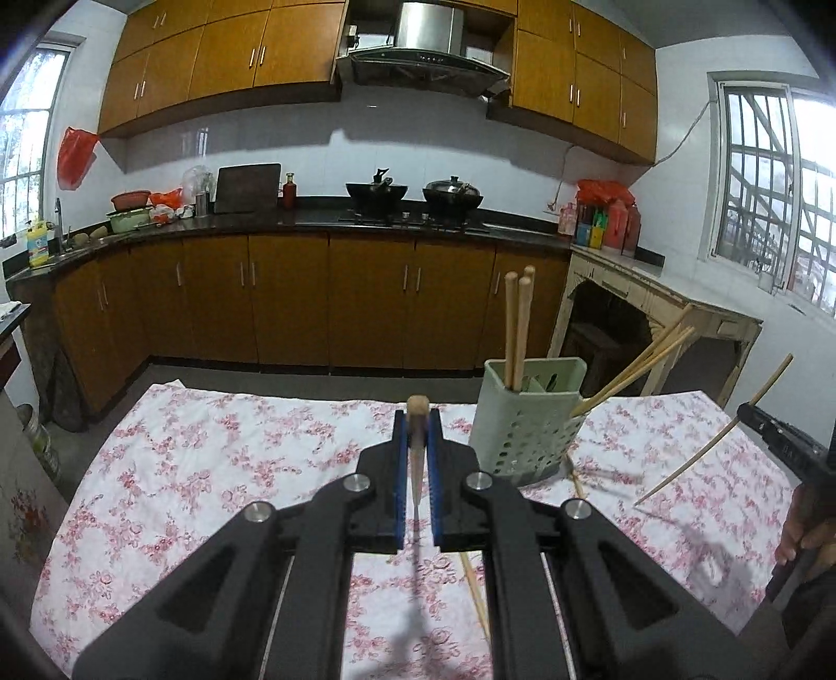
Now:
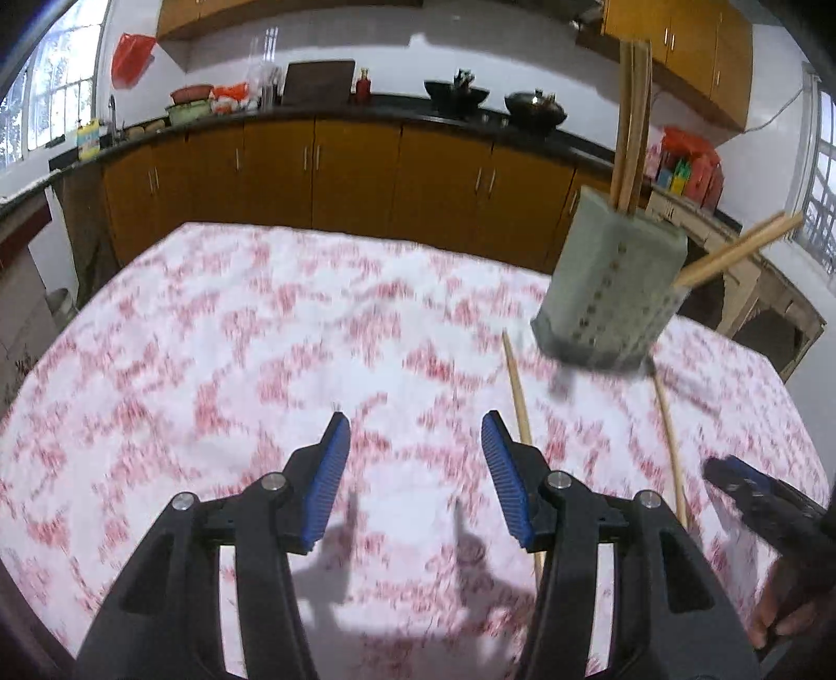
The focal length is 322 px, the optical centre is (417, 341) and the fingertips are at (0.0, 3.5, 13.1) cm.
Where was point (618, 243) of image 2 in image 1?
[516, 410]
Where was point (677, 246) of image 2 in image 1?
[567, 397]
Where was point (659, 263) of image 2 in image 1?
[552, 412]
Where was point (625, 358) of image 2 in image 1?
[542, 471]
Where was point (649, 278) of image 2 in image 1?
[546, 423]
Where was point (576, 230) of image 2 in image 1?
[482, 398]
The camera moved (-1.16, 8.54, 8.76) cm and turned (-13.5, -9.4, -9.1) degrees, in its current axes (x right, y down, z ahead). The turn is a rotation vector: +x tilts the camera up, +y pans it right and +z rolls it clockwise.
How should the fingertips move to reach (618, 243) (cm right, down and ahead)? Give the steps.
Same point in image 1: (516, 410)
Lens distortion: too large to triangulate
Depth ≈ 19.0 cm
Right of the camera ≈ 14.5 cm
Down from the camera ≈ -7.0 cm
Offset = (right, down, depth) - fingertips = (14.5, -7.0, 19.0) - (0.0, 3.5, 13.1) = (14.5, -10.5, 5.9) cm
Between the fingers? no
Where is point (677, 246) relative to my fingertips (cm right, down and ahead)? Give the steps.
Same point in image 1: (567, 397)
Lens distortion: too large to triangulate
Depth ≈ 17.7 cm
Right of the camera ≈ 19.9 cm
Down from the camera ≈ -7.3 cm
Offset = (right, down, depth) - fingertips = (19.9, -7.3, 17.7) - (0.0, 3.5, 13.1) = (19.9, -10.8, 4.6) cm
Between the fingers? no
